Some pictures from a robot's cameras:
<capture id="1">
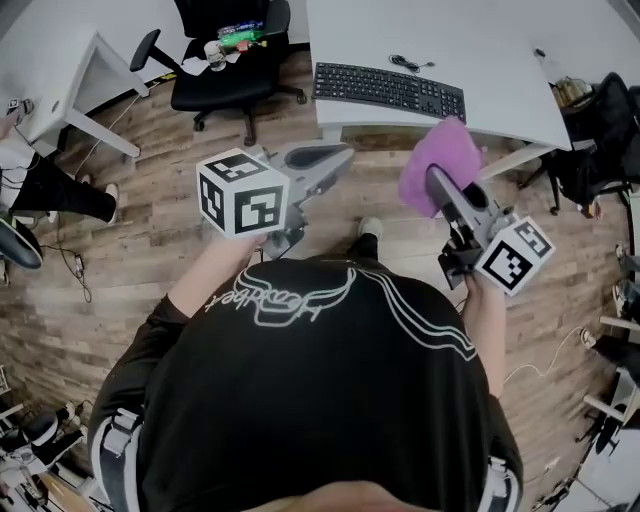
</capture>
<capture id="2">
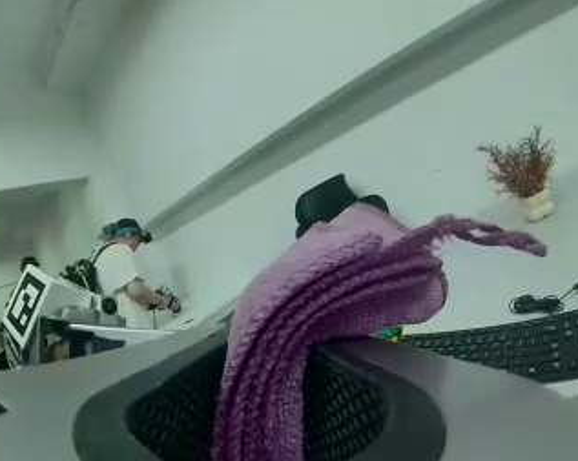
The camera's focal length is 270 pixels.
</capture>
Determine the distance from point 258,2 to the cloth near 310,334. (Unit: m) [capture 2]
About 1.58 m, straight-line.

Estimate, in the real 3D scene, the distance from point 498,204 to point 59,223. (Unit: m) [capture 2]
It comes to 3.87 m.

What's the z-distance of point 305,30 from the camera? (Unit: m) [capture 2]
Roughly 1.07 m from the viewpoint.

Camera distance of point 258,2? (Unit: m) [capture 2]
Estimated at 1.12 m.

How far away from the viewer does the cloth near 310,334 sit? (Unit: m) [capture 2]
Somewhere near 0.08 m.

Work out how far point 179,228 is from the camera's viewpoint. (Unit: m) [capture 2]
The depth is 2.12 m.

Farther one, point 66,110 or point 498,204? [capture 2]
I think point 66,110.

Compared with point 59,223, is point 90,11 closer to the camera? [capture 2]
Yep.

